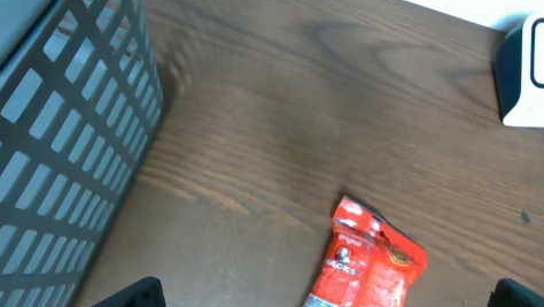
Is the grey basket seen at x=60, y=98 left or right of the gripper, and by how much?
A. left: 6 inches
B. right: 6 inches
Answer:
A
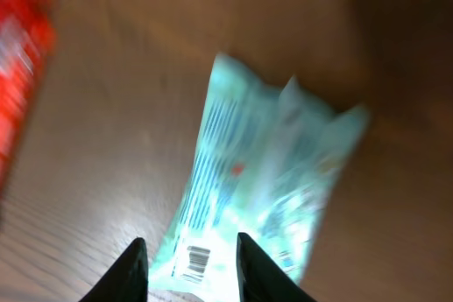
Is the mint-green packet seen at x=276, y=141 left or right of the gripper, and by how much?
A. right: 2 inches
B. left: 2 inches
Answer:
A
